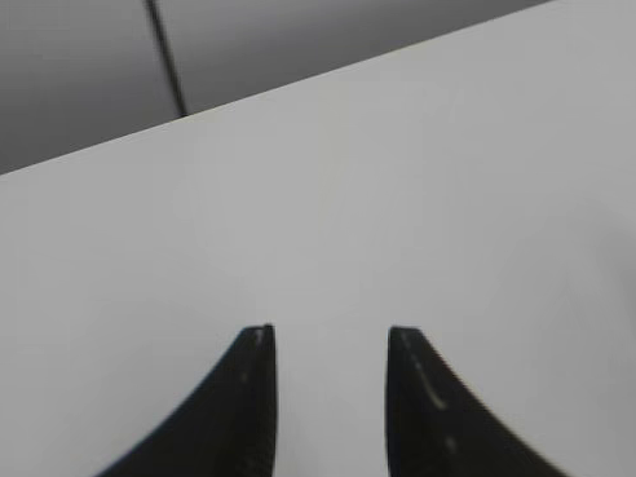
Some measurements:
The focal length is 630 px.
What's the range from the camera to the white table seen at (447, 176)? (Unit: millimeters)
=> Roughly 415 millimeters.
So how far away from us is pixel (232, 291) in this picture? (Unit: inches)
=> Roughly 14.7 inches.
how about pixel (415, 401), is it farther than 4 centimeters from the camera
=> Yes.
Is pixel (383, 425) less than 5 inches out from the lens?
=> No.
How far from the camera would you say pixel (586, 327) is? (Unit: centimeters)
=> Roughly 33.5 centimeters.
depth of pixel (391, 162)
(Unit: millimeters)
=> Roughly 429 millimeters.
